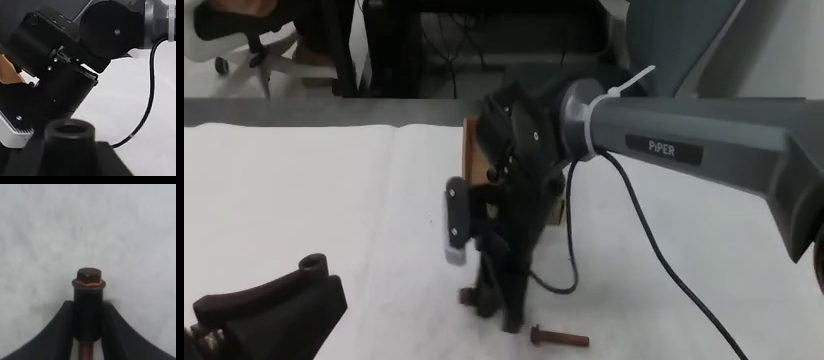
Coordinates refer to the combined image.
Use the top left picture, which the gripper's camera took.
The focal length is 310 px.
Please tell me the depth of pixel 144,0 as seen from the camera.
Approx. 331 mm
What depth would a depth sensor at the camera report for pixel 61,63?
Approx. 333 mm
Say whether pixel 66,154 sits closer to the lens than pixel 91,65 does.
Yes
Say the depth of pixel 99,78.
Approx. 785 mm
